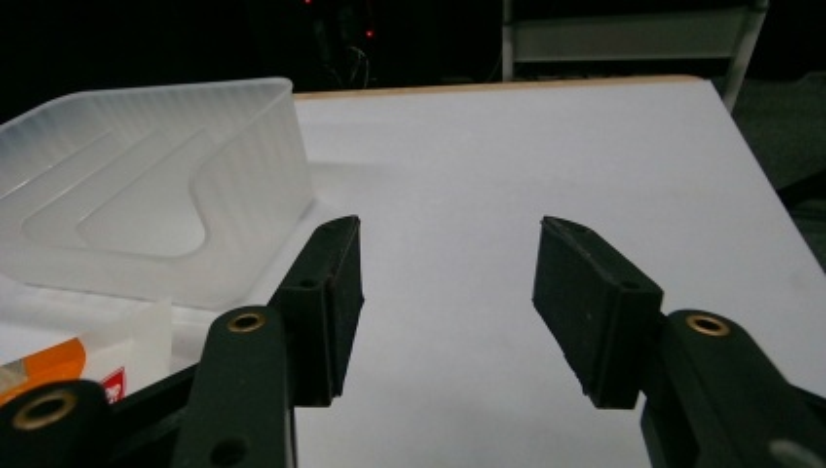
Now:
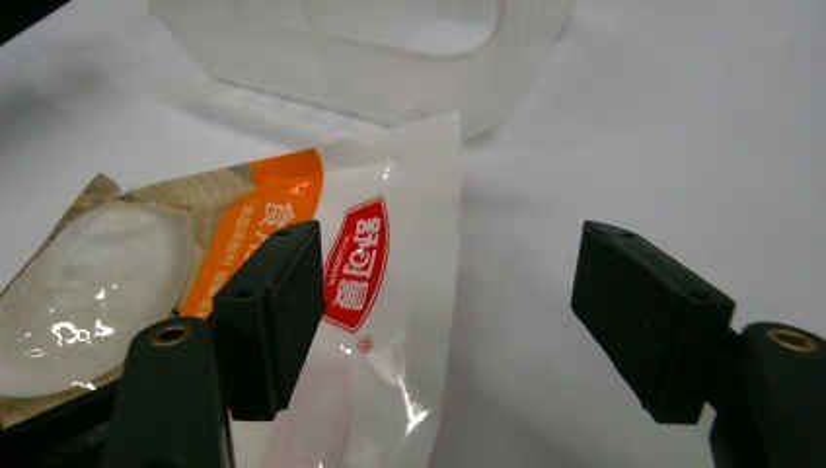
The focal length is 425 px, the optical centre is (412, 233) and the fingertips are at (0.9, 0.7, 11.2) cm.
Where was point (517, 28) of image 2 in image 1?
[233, 227]
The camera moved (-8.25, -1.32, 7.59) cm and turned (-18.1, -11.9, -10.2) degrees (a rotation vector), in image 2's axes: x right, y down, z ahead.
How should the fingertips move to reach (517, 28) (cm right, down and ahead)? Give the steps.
Same point in image 1: (233, 227)
Lens distortion: small
Without the rotation = (233, 227) rotated by (18.1, 11.9, 10.2) degrees = (338, 68)
Parallax in x = 338 − 517 = -179 px
Pixels from centre = 338 − 412 = -74 px
Depth = (focal length × move right − pixels from centre × move ahead) / parallax = (425 × (-8.25) − (-74) × 7.59) / (-179) = (-3506.25 − (-561.66)) / (-179) = -2944.59 / (-179) = 16.5 cm
Right of the camera = (x − centre x) × depth / focal length = (517 − 412) × 16.5 / 425 = 4.1 cm
Down from the camera = (y − centre y) × depth / focal length = (28 − 233) × 16.5 / 425 = -8.0 cm
Offset = (right, down, depth) − fingertips = (4.1, -8.0, 16.5) − (0.9, 0.7, 11.2) = (3.2, -8.7, 5.3) cm
If I closed now, would that point be between the fingertips? no
